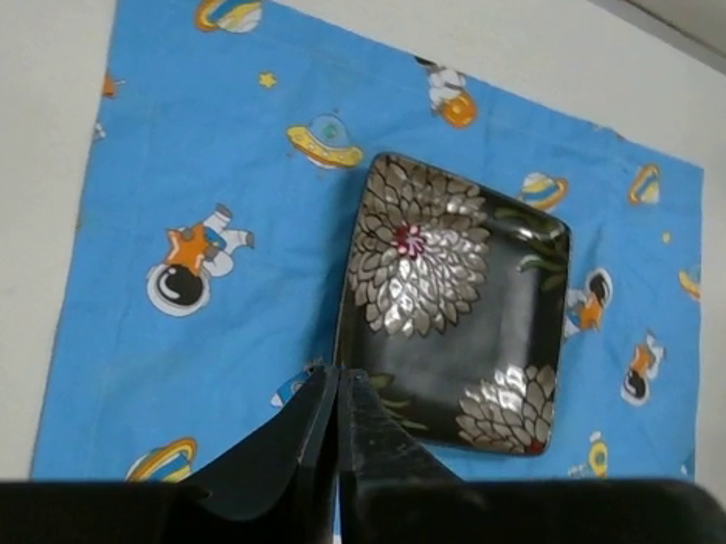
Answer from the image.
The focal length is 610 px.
What distance is the blue cloth at (217, 196) from the camera at in centimetres?
39.4 cm.
Depth-wise, which is further back, point (67, 82) or point (340, 245)?
Point (340, 245).
camera to point (210, 354) distance pls
I need it in centimetres.
37.7 cm.
hey which is further back, point (159, 436) or point (332, 259)
Point (332, 259).
